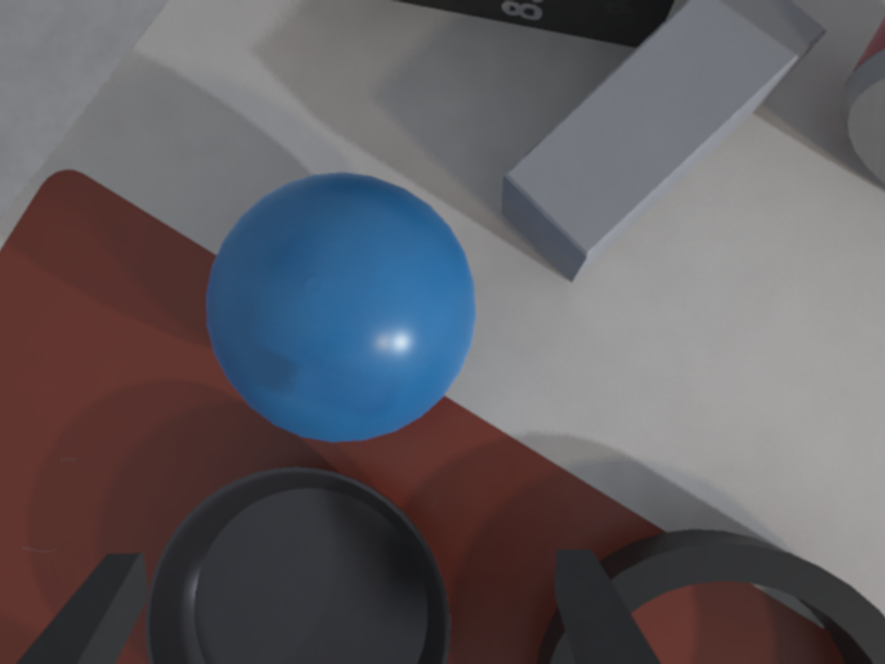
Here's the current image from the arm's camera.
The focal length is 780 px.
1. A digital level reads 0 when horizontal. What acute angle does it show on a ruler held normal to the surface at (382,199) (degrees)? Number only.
40
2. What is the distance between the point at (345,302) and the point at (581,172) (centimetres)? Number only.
7.0
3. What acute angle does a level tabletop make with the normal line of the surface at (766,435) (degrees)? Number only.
90
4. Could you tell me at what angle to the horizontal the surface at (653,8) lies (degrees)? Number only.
90
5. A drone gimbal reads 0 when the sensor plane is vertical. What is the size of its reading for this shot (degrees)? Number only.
83
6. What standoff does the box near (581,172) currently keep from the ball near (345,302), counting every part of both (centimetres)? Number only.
1.9
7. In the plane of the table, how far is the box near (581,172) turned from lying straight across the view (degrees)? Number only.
43
